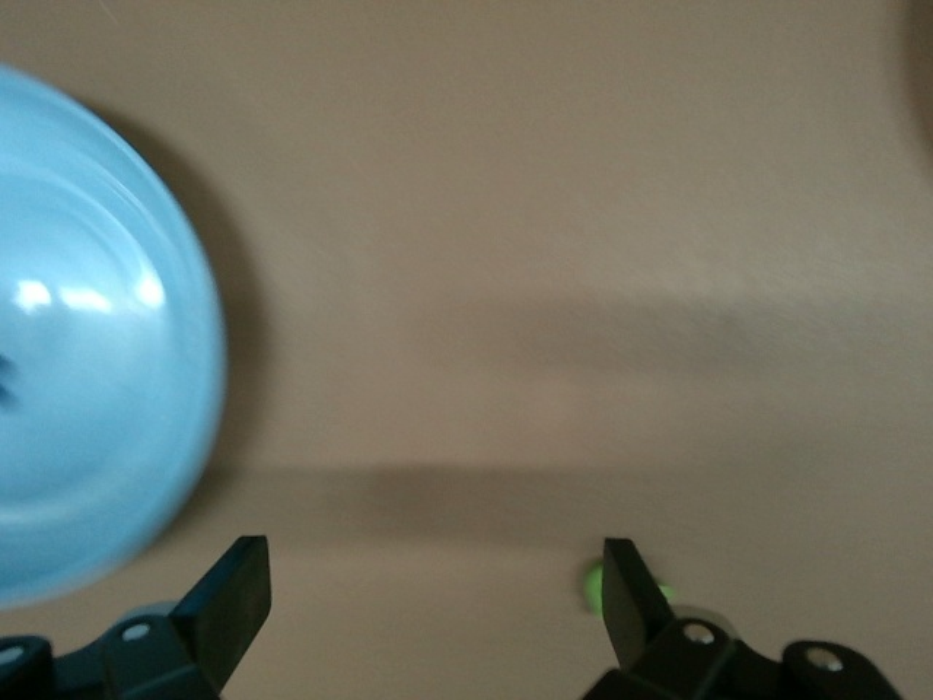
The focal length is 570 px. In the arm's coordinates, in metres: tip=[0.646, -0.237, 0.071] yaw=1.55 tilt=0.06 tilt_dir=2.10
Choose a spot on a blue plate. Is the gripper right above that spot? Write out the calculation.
Blue plate: pixel (88, 365)
Going straight down, the gripper lands at: (438, 492)
Offset right in the image ≈ -0.139 m
Offset up in the image ≈ 0.058 m
Image right, in the arm's axes = (cos(yaw), sin(yaw)) = (cos(1.55), sin(1.55)) = (0.021, 1.000)
Image up, in the arm's axes = (-sin(yaw), cos(yaw)) = (-1.000, 0.021)
Move = offset right × image right + offset up × image up = -0.139 × (0.021, 1.000) + 0.058 × (-1.000, 0.021) = (-0.061, -0.138) m
New position = tip + move = (0.646, -0.237) + (-0.061, -0.138) = (0.585, -0.375) m
Distance to move = √((-0.061)² + (-0.138)²) = 0.151 m
Lined up (within 0.02 m)? 0.151 ≥ 0.02, so no
